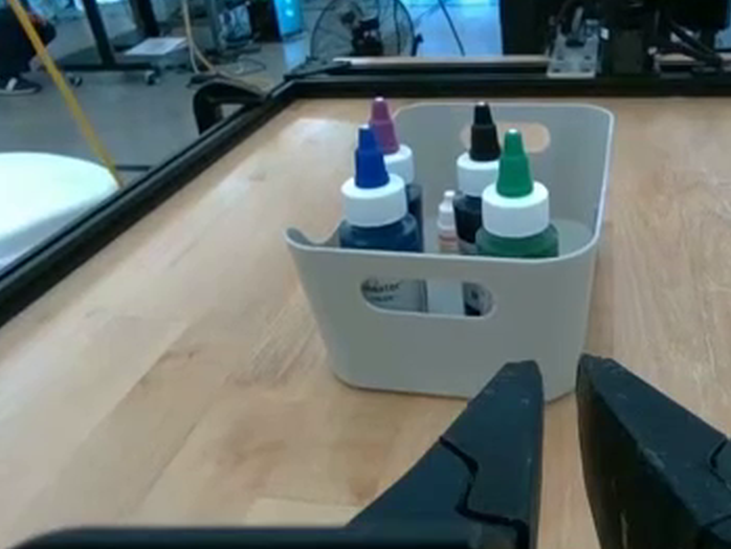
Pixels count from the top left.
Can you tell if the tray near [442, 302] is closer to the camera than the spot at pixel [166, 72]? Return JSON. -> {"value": true}
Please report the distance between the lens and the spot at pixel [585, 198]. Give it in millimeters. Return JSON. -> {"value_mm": 412}
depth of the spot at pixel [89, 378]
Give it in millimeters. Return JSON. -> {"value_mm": 380}
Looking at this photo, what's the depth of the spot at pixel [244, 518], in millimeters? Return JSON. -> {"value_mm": 281}
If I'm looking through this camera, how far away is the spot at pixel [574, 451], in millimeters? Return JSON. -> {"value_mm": 276}
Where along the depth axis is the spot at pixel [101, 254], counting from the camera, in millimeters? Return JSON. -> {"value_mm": 504}
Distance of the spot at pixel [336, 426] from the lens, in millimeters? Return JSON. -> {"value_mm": 316}
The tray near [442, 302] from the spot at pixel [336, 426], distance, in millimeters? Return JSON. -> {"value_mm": 74}
